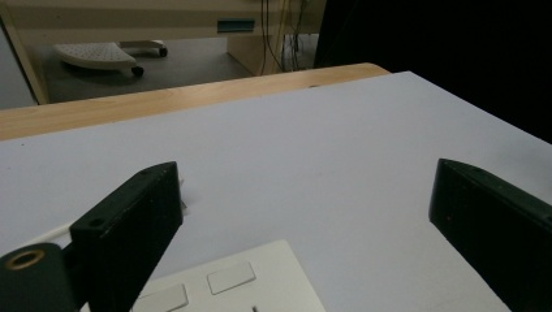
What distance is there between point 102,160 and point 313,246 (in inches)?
8.53

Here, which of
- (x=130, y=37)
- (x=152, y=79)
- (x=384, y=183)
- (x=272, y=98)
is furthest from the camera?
(x=152, y=79)

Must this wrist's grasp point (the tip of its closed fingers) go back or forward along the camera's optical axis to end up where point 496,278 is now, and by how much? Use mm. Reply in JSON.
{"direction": "back", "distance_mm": 41}

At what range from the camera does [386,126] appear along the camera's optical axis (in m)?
0.42

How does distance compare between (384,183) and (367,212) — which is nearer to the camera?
(367,212)

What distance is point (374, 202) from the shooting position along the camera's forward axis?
0.968 feet

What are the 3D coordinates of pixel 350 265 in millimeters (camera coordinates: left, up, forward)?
(-62, -91, 233)

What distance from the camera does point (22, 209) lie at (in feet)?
0.72

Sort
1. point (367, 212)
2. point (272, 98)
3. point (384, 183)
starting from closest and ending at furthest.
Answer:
1. point (367, 212)
2. point (384, 183)
3. point (272, 98)

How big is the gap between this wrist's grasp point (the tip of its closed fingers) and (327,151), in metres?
0.24

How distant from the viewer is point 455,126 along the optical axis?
462mm

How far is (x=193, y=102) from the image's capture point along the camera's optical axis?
0.41 m

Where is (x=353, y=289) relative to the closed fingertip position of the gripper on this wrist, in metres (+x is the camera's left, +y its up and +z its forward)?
(-0.050, -0.096, 0.104)

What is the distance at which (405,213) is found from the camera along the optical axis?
0.29 metres

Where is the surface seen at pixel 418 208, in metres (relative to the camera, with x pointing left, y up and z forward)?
(-0.151, -0.056, 0.298)

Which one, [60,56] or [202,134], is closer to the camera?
[202,134]

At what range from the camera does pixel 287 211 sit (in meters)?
0.27

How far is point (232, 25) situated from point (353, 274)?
4.707ft

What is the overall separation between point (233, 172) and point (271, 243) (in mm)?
105

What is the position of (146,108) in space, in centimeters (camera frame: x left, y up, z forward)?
(17.7, 6.5, 38.3)

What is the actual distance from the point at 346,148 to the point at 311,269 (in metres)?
0.18

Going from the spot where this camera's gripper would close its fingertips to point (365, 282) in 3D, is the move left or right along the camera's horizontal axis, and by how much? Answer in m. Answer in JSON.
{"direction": "right", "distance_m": 0.061}

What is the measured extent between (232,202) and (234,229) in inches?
1.20

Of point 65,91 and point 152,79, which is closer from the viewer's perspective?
point 65,91

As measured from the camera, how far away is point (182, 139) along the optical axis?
0.32 meters

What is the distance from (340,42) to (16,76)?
4.584ft

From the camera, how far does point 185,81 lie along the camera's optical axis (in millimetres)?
1674
